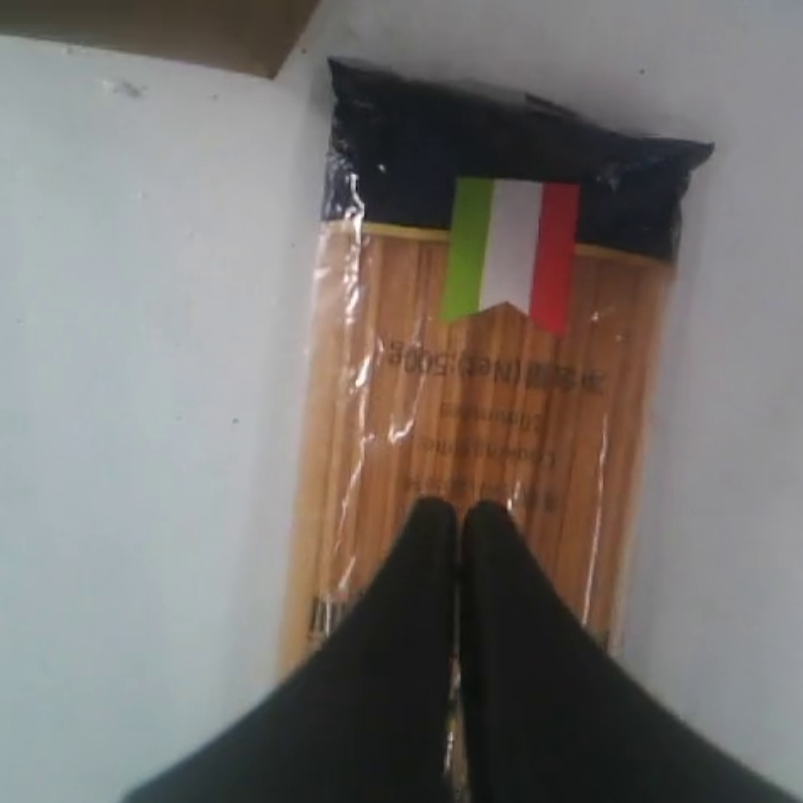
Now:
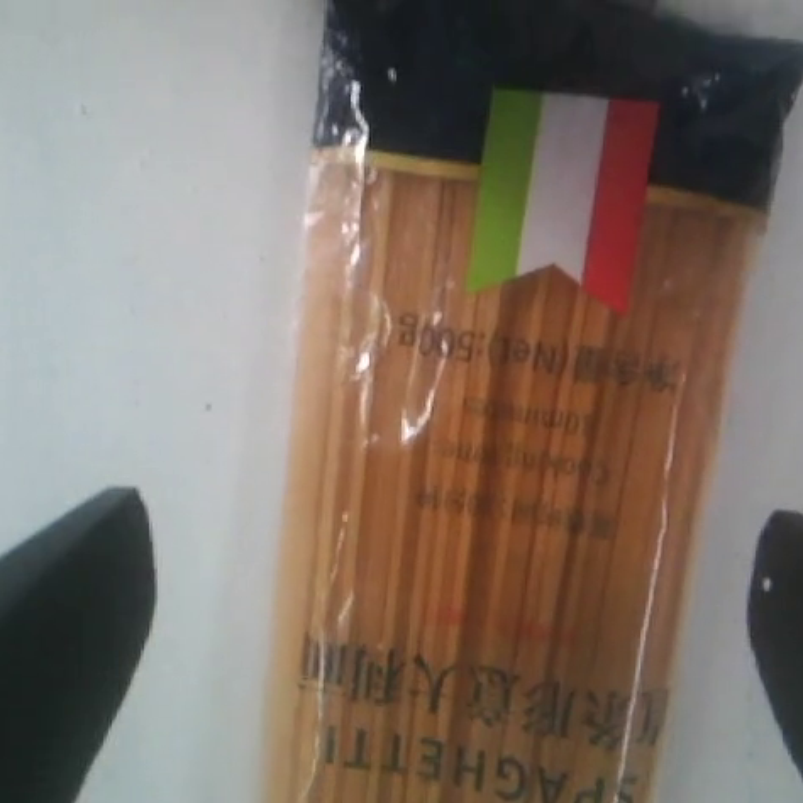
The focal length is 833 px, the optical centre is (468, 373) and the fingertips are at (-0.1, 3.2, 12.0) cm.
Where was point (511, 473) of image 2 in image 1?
[479, 461]
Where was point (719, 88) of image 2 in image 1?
[625, 175]
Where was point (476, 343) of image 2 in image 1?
[450, 361]
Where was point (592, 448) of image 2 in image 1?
[542, 440]
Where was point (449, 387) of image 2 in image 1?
[429, 396]
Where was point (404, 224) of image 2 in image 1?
[392, 274]
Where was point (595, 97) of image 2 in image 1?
[533, 181]
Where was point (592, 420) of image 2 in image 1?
[541, 419]
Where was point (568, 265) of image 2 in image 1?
[518, 301]
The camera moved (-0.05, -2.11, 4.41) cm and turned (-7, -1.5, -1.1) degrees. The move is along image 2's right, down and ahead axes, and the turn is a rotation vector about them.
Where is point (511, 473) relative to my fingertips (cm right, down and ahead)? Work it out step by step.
Match in image 1: (479, 461)
Lens distortion: small
Corrected for the turn = (479, 461) rotated by (7, 1.5, 1.1) degrees = (500, 359)
Shift in y = 359 - 473 = -114 px
Pixels from centre = 359 - 373 = -14 px
Depth = (focal length · move down - pixels from centre · move ahead) / shift = (833 · (-2.11) - (-14) · 4.41) / (-114) = (-1757.63 - (-61.74)) / (-114) = -1695.89 / (-114) = 14.9 cm
Right of the camera = (x - centre x) · depth / focal length = (511 - 468) · 14.9 / 833 = 0.8 cm
Down from the camera = (y - centre y) · depth / focal length = (473 - 373) · 14.9 / 833 = 1.8 cm
Offset = (right, down, depth) - fingertips = (0.8, 1.8, 14.9) - (-0.1, 3.2, 12.0) = (0.9, -1.4, 2.9) cm
Between the fingers? no
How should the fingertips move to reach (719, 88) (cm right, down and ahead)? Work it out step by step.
Match in image 1: (625, 175)
Lens distortion: small
Corrected for the turn = (625, 175) rotated by (7, 1.5, 1.1) degrees = (659, 66)
Shift in x = 659 - 719 = -60 px
Pixels from centre = 659 - 468 = 191 px
Depth = (focal length · move right - pixels from centre · move ahead) / shift = (833 · (-0.05) - 191 · 4.41) / (-60) = (-41.65 - 842.31) / (-60) = -883.96 / (-60) = 14.7 cm
Right of the camera = (x - centre x) · depth / focal length = (719 - 468) · 14.7 / 833 = 4.4 cm
Down from the camera = (y - centre y) · depth / focal length = (88 - 373) · 14.7 / 833 = -5.0 cm
Offset = (right, down, depth) - fingertips = (4.4, -5.0, 14.7) - (-0.1, 3.2, 12.0) = (4.5, -8.2, 2.7) cm
Between the fingers? no
